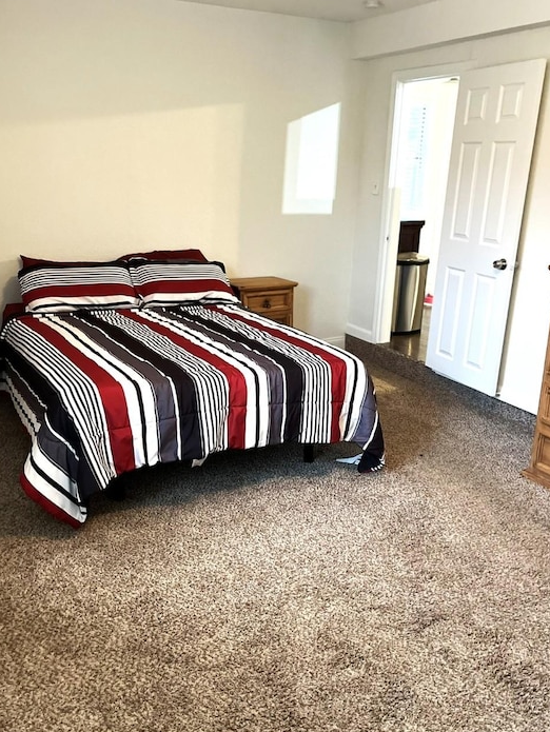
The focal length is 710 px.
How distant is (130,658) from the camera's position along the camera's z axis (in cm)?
221

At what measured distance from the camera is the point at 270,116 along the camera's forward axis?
5.06 m

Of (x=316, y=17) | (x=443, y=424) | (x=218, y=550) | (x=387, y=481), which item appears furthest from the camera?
(x=316, y=17)

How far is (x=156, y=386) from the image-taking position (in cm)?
301

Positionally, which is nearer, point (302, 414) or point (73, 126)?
point (302, 414)

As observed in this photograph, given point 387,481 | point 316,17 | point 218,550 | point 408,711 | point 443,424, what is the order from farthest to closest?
point 316,17
point 443,424
point 387,481
point 218,550
point 408,711

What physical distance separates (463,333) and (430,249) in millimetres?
2656

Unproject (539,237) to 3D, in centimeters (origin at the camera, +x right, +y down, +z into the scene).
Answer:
(151, -73, 405)

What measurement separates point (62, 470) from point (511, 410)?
106 inches

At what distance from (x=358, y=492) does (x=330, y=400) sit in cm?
45

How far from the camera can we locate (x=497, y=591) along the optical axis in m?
2.62

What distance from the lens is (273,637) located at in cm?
233

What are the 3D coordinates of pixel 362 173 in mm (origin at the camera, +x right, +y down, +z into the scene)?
(680, -1488, 5490)

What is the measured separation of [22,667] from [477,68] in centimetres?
400

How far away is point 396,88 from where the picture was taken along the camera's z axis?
5.07m

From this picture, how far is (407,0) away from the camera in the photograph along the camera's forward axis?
437cm

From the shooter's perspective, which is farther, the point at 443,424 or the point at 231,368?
the point at 443,424

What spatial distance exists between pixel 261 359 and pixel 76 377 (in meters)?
0.85

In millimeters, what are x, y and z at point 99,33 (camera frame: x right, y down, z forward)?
(-1078, -2046, 4389)

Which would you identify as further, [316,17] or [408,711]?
[316,17]

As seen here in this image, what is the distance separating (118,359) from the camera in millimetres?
3290

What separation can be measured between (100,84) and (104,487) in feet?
9.15

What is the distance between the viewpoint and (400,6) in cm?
455
